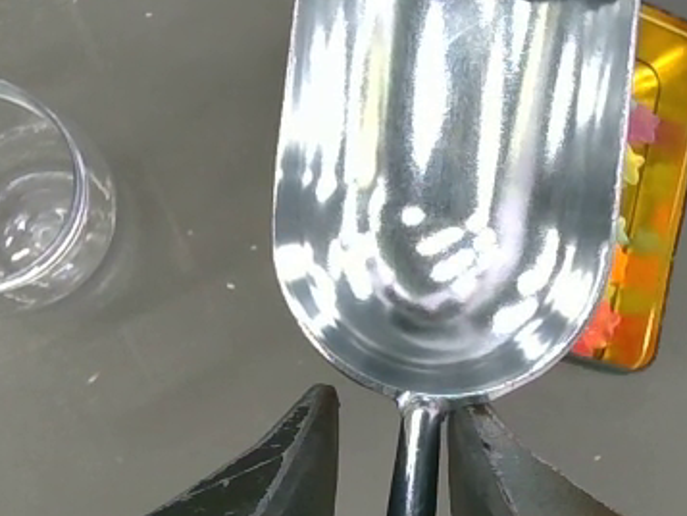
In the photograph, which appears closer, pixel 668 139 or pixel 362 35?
pixel 362 35

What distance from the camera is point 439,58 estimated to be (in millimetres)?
132

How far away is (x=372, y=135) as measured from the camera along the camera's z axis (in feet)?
0.434

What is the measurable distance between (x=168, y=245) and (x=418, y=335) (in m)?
0.242

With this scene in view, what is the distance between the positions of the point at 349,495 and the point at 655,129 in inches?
9.67

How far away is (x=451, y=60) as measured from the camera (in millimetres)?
133

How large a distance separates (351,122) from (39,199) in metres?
0.251

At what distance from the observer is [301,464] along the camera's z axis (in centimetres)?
10.0

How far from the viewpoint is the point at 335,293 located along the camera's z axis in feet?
0.432

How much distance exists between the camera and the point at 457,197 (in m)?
0.130

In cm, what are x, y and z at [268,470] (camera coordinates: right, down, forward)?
(-1.0, 2.8, 9.8)

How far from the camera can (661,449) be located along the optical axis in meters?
0.385

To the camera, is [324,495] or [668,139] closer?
[324,495]

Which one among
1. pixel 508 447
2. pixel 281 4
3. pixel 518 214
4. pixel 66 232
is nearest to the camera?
pixel 508 447

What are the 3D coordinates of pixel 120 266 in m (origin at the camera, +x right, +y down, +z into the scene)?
(-0.099, 0.004, 0.347)

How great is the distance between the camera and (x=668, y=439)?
38.6cm

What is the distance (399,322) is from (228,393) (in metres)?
0.234

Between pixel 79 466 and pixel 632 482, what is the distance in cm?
27.2

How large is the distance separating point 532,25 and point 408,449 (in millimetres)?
78

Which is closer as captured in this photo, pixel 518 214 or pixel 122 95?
pixel 518 214

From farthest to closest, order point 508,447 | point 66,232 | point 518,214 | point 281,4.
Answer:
point 281,4 → point 66,232 → point 518,214 → point 508,447

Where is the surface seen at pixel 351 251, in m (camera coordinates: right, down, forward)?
(0.002, -0.001, 0.132)

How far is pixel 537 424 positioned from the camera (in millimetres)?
374
